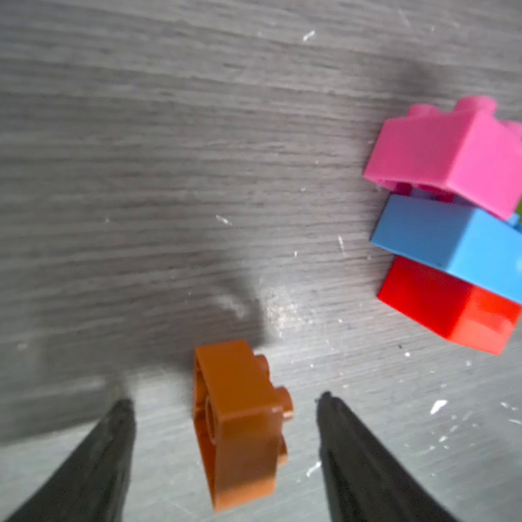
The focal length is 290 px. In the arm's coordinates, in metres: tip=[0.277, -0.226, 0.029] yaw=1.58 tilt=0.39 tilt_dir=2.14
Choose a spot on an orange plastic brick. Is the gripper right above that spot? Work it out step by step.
Orange plastic brick: pixel (240, 408)
Spot straight below the gripper: (221, 418)
Error right in the image ≈ -0.001 m
Error up in the image ≈ 0.018 m
Image right, in the arm's axes = (cos(yaw), sin(yaw)) = (cos(1.58), sin(1.58)) = (-0.009, 1.000)
Image up, in the arm's axes = (-sin(yaw), cos(yaw)) = (-1.000, -0.009)
Move = error right · image right + error up · image up = -0.001 · (-0.009, 1.000) + 0.018 · (-1.000, -0.009) = (-0.018, -0.001) m
Goal = tip + move = (0.277, -0.226) + (-0.018, -0.001) = (0.259, -0.227) m
Distance to move = √((-0.018)² + (-0.001)²) = 0.018 m
Lined up (within 0.02 m)? 0.018 < 0.02, so yes
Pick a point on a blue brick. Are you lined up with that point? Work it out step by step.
Blue brick: pixel (449, 236)
Spot straight below the gripper: (221, 418)
Error right in the image ≈ 0.067 m
Error up in the image ≈ 0.055 m
Image right, in the arm's axes = (cos(yaw), sin(yaw)) = (cos(1.58), sin(1.58)) = (-0.009, 1.000)
Image up, in the arm's axes = (-sin(yaw), cos(yaw)) = (-1.000, -0.009)
Move = error right · image right + error up · image up = 0.067 · (-0.009, 1.000) + 0.055 · (-1.000, -0.009) = (-0.056, 0.067) m
Goal = tip + move = (0.277, -0.226) + (-0.056, 0.067) = (0.221, -0.159) m
Distance to move = √((-0.056)² + 0.067²) = 0.087 m
Lined up (within 0.02 m)? 0.087 ≥ 0.02, so no
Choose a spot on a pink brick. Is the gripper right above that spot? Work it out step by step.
Pink brick: pixel (460, 153)
Spot straight below the gripper: (221, 418)
Error right in the image ≈ 0.061 m
Error up in the image ≈ 0.077 m
Image right, in the arm's axes = (cos(yaw), sin(yaw)) = (cos(1.58), sin(1.58)) = (-0.009, 1.000)
Image up, in the arm's axes = (-sin(yaw), cos(yaw)) = (-1.000, -0.009)
Move = error right · image right + error up · image up = 0.061 · (-0.009, 1.000) + 0.077 · (-1.000, -0.009) = (-0.078, 0.060) m
Goal = tip + move = (0.277, -0.226) + (-0.078, 0.060) = (0.199, -0.166) m
Distance to move = √((-0.078)² + 0.060²) = 0.098 m
Lined up (within 0.02 m)? 0.098 ≥ 0.02, so no
